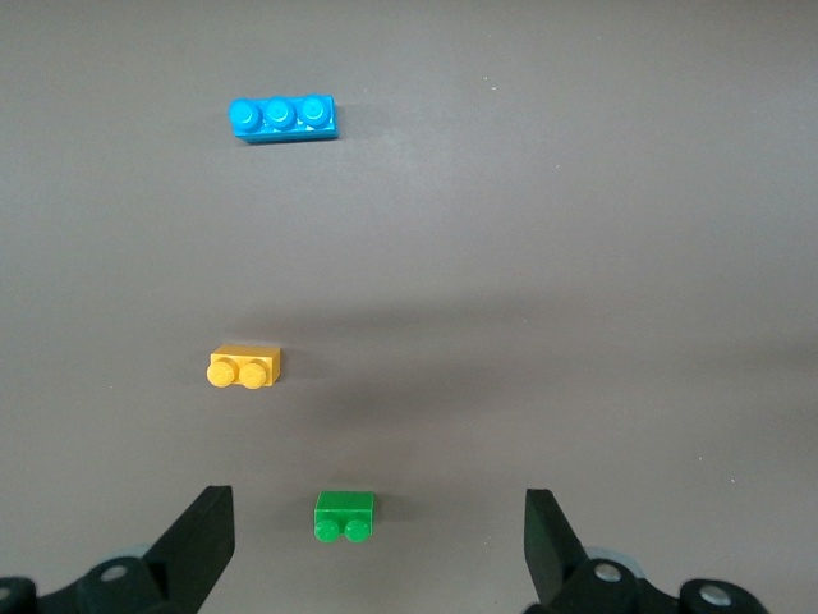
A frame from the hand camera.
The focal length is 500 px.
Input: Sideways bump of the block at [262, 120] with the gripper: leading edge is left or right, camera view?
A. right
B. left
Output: B
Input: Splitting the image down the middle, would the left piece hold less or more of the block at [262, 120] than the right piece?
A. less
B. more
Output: B
